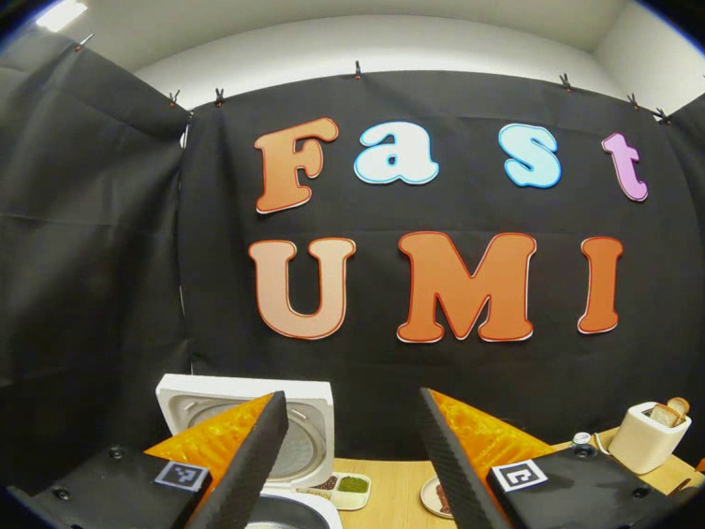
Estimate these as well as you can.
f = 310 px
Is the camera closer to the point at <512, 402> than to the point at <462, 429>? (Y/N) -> N
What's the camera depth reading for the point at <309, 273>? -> 35.1in
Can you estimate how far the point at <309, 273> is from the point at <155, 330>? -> 22.4in
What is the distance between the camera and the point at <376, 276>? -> 32.5in
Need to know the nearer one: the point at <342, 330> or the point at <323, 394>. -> the point at <323, 394>
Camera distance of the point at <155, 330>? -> 32.2in
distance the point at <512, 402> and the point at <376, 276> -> 22.9in
